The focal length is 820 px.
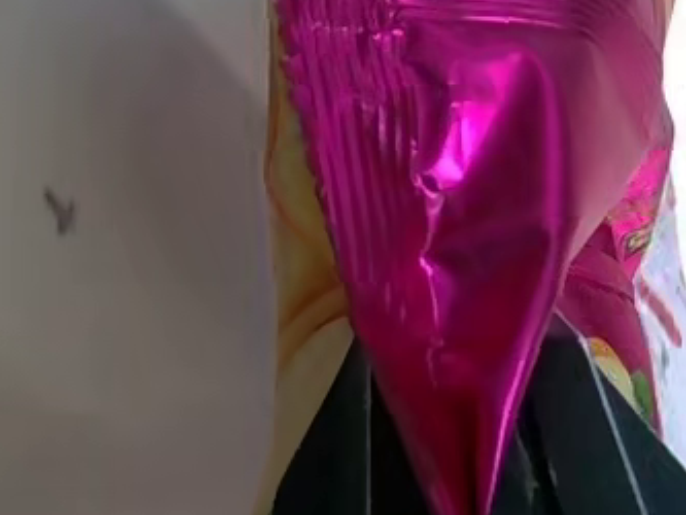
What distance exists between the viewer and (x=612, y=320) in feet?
0.353

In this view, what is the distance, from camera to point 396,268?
6.8 cm

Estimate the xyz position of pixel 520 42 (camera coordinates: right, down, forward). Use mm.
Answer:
(18, -22, 82)

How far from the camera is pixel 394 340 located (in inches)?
2.59

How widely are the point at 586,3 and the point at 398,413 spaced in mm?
53

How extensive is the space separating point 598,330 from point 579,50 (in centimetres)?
3.7

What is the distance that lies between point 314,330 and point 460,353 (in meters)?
0.027

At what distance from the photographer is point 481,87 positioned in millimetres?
78

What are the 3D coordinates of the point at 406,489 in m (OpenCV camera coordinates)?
(0.005, 0.018, 0.064)

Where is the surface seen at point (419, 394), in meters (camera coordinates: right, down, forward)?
(0.006, 0.011, 0.064)

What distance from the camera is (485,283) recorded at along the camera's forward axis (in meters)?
0.067

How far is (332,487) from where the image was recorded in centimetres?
6.1

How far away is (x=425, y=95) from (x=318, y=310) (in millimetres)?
26

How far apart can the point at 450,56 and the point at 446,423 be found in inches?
1.43

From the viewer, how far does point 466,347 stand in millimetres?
65

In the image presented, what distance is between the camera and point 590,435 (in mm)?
63

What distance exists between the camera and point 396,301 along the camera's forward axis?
67mm

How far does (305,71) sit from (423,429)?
1.48 inches
